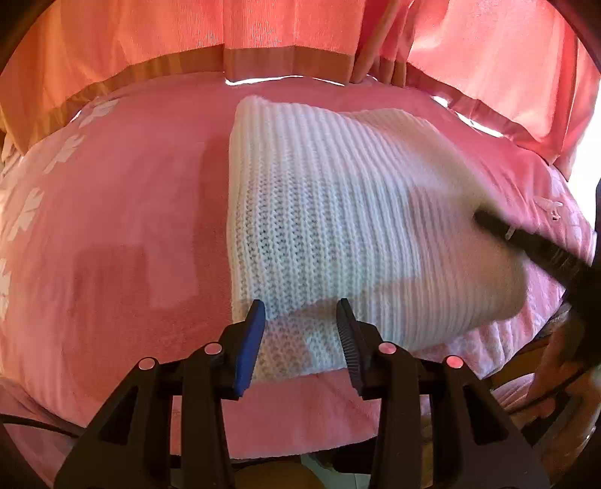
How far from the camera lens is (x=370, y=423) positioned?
0.449 feet

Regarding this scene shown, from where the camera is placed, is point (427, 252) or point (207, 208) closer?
point (427, 252)

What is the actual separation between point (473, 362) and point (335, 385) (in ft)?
0.488

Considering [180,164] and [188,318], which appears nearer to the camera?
[188,318]

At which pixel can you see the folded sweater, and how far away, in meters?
(338, 226), 0.126 meters

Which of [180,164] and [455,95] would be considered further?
[455,95]

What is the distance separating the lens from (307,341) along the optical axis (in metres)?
0.119

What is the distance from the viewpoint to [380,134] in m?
0.182

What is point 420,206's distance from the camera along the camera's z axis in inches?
5.57

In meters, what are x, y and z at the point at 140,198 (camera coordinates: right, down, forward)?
(-0.177, -0.052, 0.209)

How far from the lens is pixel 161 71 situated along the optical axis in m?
0.338

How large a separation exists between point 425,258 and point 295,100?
13.44 inches

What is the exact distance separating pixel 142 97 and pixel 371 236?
53.9 centimetres

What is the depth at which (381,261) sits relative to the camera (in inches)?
4.96

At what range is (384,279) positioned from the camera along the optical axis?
125mm

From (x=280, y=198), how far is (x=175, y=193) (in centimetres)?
15.4

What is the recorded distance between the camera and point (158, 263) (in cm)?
17.7

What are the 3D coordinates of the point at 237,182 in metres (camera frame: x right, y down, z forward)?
(-0.039, -0.039, 0.136)
